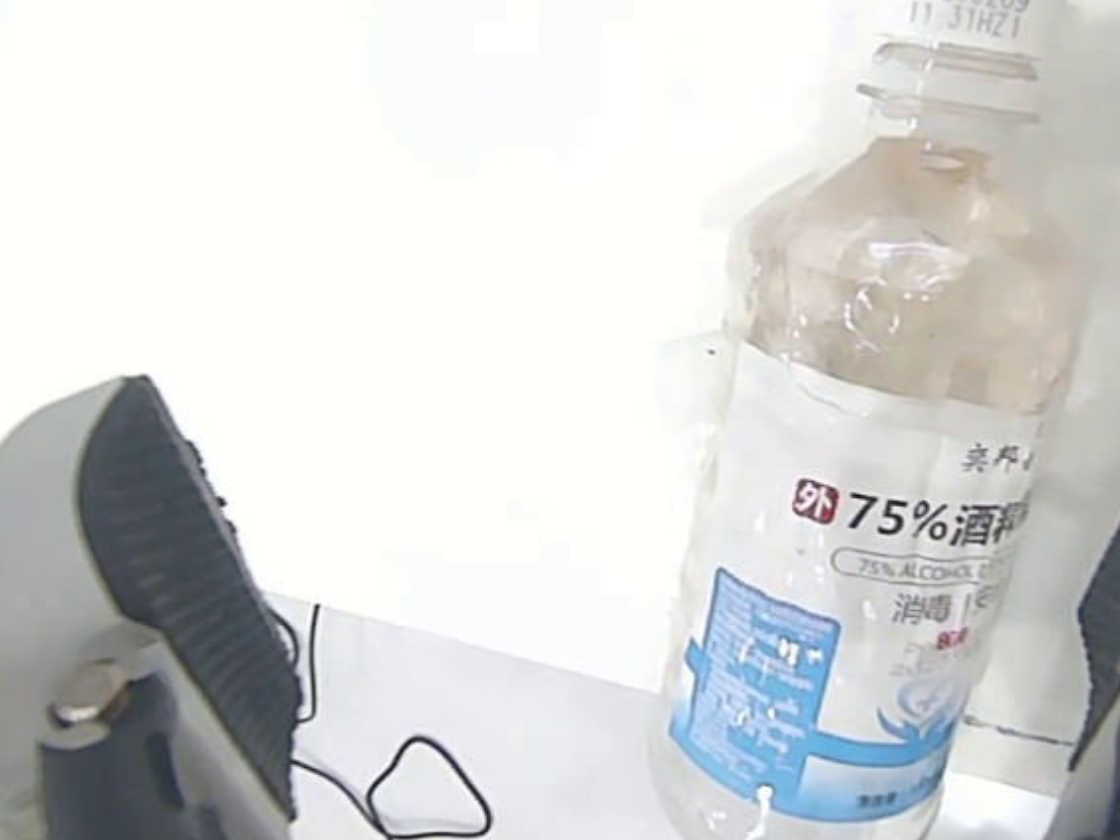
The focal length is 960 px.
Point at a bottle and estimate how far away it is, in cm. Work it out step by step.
Pixel: (904, 296)
Endpoints: (726, 407), (1038, 459)
Size in the image = √((1038 - 726)² + (459 - 407)²) = 316 px
Real size ≈ 5.5 cm
Distance from the camera = focal length × real size / size in the image = 960 × 5.5 / 316 = 16.7 cm
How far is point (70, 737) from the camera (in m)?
0.081
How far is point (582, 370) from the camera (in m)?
0.239
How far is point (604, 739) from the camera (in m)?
1.074
